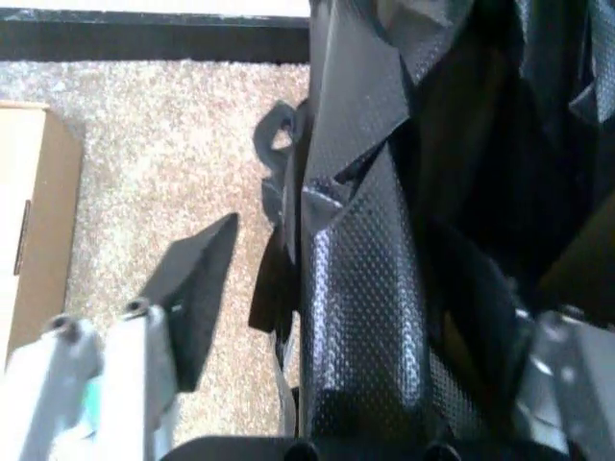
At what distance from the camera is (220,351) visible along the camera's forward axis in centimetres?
31.5

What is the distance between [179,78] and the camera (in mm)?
365

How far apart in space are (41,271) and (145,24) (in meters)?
0.211

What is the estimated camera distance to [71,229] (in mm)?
317

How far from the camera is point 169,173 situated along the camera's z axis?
0.344 metres

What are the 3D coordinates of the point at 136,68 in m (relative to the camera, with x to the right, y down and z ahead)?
(-0.199, -0.145, 0.362)

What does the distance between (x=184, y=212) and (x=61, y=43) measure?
196 mm

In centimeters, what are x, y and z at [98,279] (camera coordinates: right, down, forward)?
(-21.2, 3.6, 31.6)

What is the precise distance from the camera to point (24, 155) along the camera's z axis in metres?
0.276

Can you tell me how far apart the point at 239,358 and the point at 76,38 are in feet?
1.030

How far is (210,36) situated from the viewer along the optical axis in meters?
0.347

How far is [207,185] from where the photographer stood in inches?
13.61

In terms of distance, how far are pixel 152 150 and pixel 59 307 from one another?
149 mm

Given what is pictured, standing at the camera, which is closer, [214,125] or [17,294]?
[17,294]

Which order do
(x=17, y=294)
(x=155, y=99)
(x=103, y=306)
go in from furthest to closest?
1. (x=155, y=99)
2. (x=103, y=306)
3. (x=17, y=294)

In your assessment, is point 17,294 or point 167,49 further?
point 167,49

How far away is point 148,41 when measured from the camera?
345 mm
